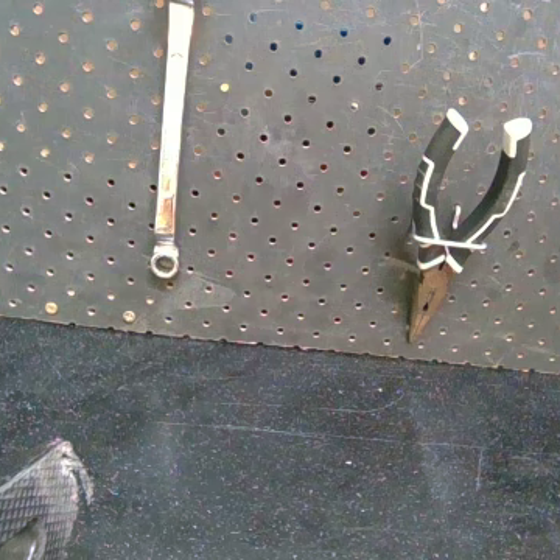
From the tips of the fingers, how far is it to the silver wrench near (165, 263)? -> Roughly 28 centimeters
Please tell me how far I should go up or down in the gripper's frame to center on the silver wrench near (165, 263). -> Down by 7 centimeters
